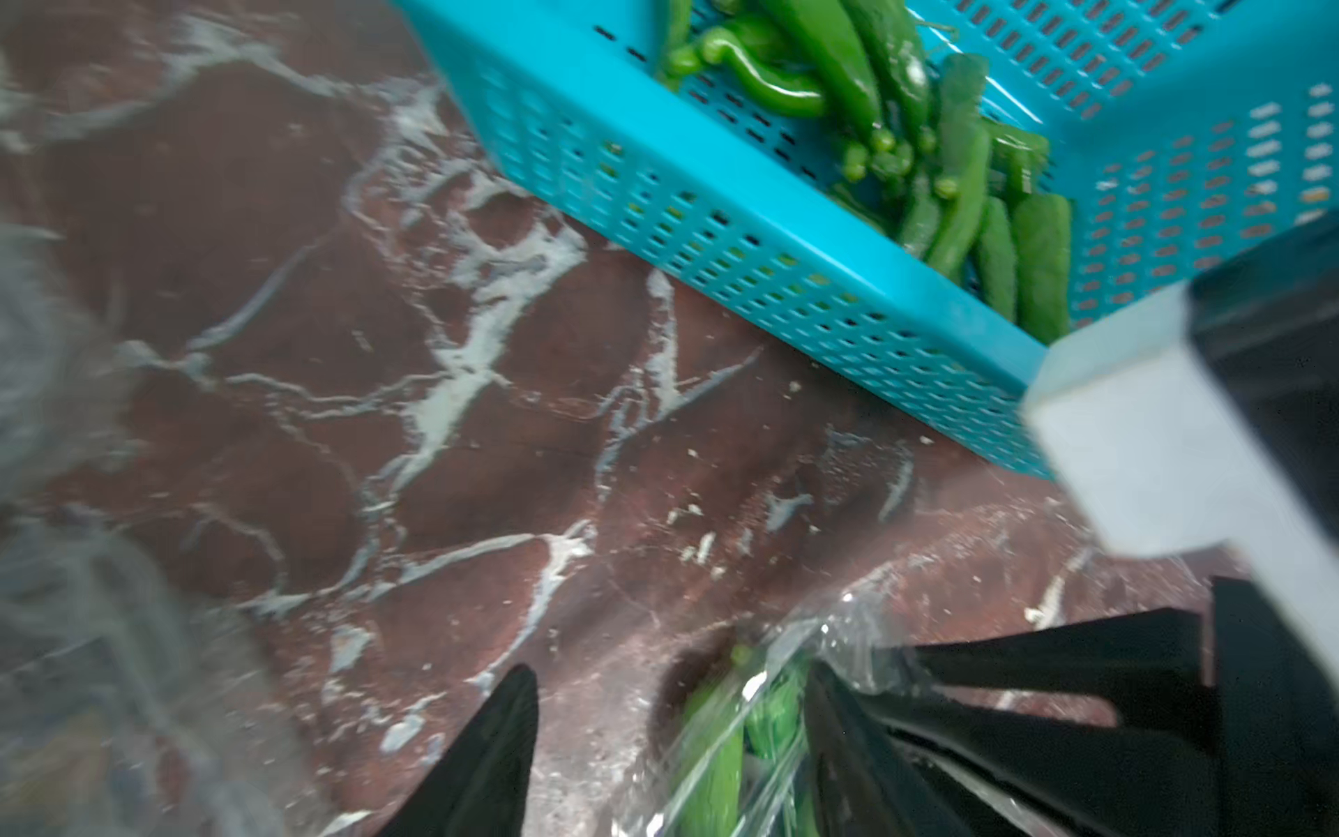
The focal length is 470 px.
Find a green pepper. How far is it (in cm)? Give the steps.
Pixel: (788, 91)
Edge pixels: (697, 41), (826, 113)
Size in the image = √((826 − 697)² + (113 − 41)²) = 148 px
Physical size ≈ 6.0 cm
Depth = focal length × physical size ÷ size in the image = 470 × 6.0 ÷ 148 = 19.1 cm
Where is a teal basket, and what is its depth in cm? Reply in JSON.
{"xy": [1178, 97], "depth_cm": 22.7}
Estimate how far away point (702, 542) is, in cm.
19.0
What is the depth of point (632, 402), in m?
0.19
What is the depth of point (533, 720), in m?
0.09
